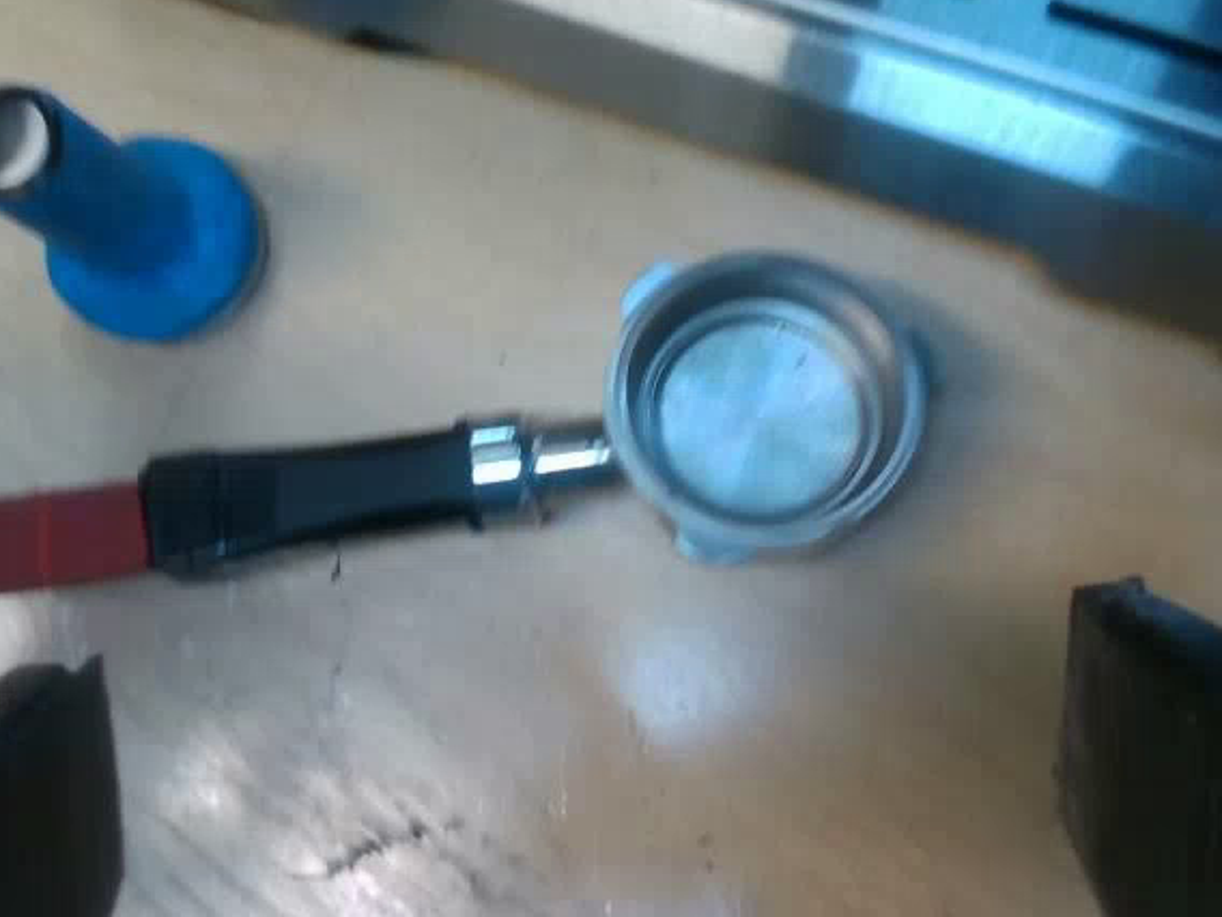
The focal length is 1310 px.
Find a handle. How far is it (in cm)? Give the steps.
Position in the image: (216, 506)
Endpoints: (146, 520), (471, 485)
Size in pixels = √((471 − 146)² + (520 − 485)²) = 327 px
Actual size ≈ 6.8 cm
Depth = focal length × actual size / size in pixels = 1310 × 6.8 / 327 = 27.2 cm
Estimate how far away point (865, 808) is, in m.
0.267
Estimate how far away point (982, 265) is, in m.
0.285
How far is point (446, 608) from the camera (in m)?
0.290
